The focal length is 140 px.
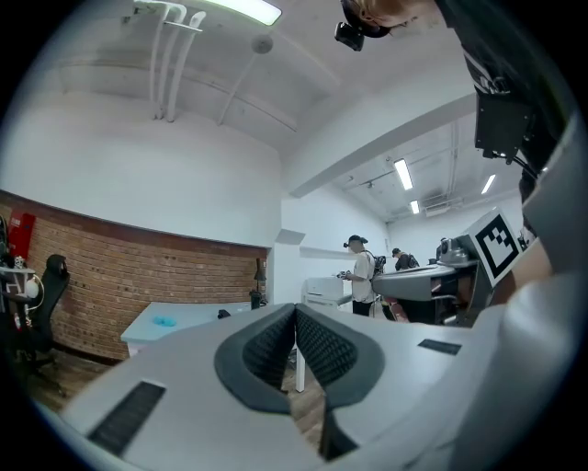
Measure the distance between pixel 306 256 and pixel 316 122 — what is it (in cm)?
198.8

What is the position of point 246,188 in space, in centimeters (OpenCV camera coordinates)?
(-59.8, -57.7, 164.3)

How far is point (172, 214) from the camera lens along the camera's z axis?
1053 millimetres

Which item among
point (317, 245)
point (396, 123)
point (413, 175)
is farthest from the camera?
point (413, 175)

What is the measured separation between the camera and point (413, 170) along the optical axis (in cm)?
253.9

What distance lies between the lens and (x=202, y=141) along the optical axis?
135.5 centimetres

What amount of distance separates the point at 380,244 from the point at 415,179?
2399 millimetres

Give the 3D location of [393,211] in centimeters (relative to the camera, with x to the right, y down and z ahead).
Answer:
(372.1, -85.4, 450.1)

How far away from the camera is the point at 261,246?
1635 millimetres

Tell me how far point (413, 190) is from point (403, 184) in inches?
53.74

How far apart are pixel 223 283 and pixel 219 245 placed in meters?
0.425

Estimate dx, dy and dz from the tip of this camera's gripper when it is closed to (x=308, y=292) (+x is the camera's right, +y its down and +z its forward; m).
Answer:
(0.202, 0.835, 1.866)

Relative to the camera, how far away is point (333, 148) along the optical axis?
1316mm

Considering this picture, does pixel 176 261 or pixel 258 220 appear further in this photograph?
pixel 258 220

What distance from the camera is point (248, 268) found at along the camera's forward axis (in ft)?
5.174

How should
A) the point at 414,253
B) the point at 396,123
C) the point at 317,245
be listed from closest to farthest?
the point at 396,123, the point at 317,245, the point at 414,253

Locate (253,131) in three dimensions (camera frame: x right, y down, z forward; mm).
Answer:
(-627, -1571, 1783)

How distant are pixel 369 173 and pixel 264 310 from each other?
344.9cm

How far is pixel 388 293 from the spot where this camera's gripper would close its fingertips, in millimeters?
109

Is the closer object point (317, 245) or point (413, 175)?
point (317, 245)

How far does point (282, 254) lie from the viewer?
1701 mm

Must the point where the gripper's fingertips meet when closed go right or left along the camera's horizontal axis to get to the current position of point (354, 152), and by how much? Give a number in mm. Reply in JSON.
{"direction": "right", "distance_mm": 557}

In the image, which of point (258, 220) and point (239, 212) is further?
point (258, 220)

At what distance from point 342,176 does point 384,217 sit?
11.151ft

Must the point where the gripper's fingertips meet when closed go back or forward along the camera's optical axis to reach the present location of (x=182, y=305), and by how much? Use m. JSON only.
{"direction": "forward", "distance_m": 0.862}

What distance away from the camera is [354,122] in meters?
1.124

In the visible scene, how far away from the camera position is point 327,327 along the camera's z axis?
2.73 inches
